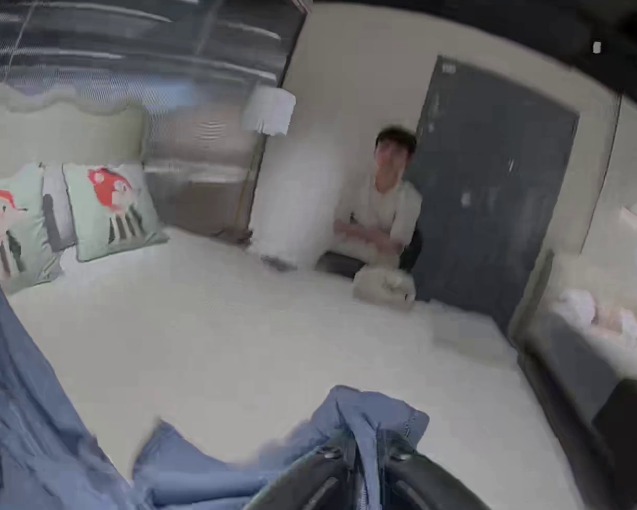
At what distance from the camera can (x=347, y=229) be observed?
4.963 ft

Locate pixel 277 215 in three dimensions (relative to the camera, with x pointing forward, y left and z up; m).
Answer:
(2.838, 0.400, 0.382)

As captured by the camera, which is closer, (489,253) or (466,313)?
(466,313)

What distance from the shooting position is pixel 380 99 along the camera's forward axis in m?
2.437

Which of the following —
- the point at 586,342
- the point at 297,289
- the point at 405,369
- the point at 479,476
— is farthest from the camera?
the point at 586,342

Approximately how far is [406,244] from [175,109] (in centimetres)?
167.9

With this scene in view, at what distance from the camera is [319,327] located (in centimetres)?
75.8

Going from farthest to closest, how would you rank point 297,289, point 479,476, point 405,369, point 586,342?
point 586,342, point 297,289, point 405,369, point 479,476

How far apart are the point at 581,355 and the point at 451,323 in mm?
1301

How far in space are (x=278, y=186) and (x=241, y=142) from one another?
21.76 inches

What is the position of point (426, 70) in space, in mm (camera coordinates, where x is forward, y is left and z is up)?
(2267, -876, 1724)

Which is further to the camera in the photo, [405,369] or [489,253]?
[489,253]

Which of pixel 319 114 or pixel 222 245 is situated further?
pixel 319 114

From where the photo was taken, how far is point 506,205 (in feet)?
7.401

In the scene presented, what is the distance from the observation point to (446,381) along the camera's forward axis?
23.60 inches

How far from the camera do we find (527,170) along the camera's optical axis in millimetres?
2140

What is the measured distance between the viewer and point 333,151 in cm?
261.5

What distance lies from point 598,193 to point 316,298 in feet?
9.488

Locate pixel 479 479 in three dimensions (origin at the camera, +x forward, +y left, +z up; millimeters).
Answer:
(327, -248, -357)

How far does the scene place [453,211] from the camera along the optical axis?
2.414m

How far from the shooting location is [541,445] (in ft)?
1.307

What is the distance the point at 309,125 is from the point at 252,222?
107.0 centimetres

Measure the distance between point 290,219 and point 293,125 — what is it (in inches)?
35.48
